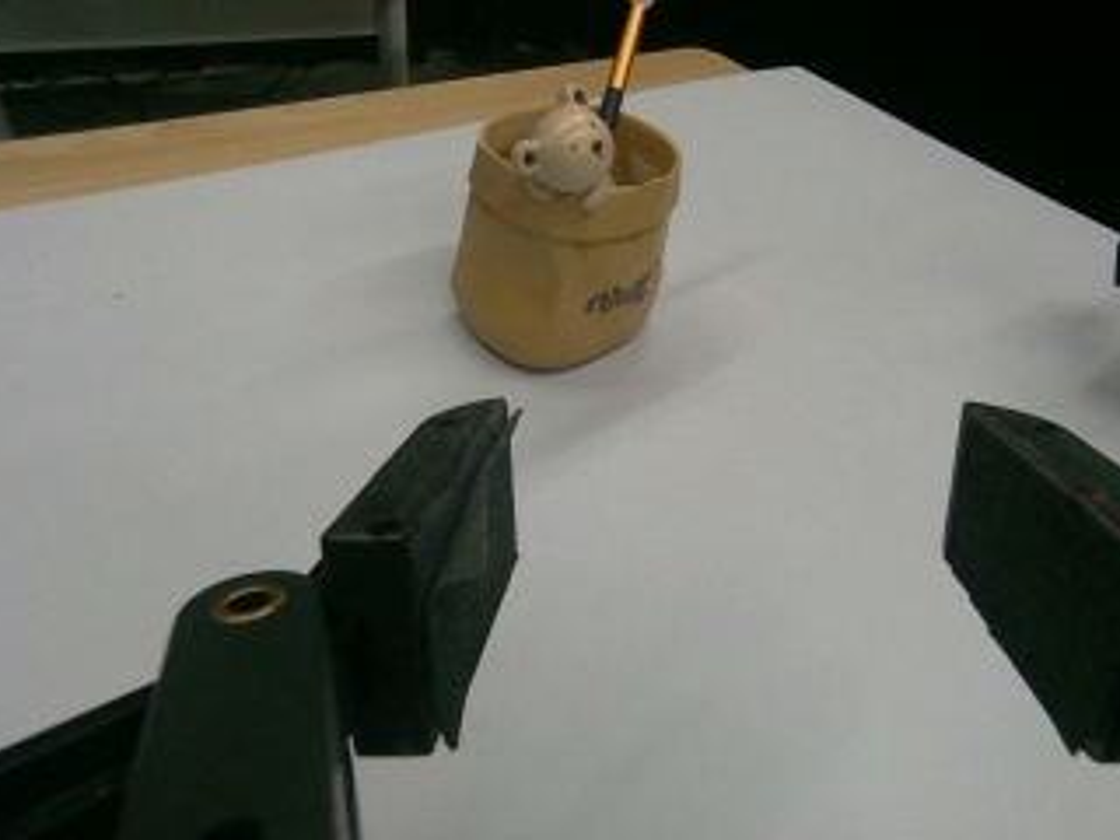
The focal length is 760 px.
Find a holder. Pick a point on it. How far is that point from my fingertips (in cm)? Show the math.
Where the fingertips would meet: at (723, 471), depth ≈ 11.4 cm
Holder: at (561, 246), depth ≈ 26.5 cm
Ahead = object depth - fingertip depth = 26.5 - 11.4 = 15.1 cm
Right of the fingertips ≈ -4.3 cm
Down from the fingertips ≈ -6.8 cm
Distance = √(ahead² + right² + down²) = √(15.1² + (-4.3)² + (-6.8)²) = 17.1 cm
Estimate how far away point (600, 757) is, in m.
0.201
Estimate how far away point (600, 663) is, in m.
0.220
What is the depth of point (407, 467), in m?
0.082
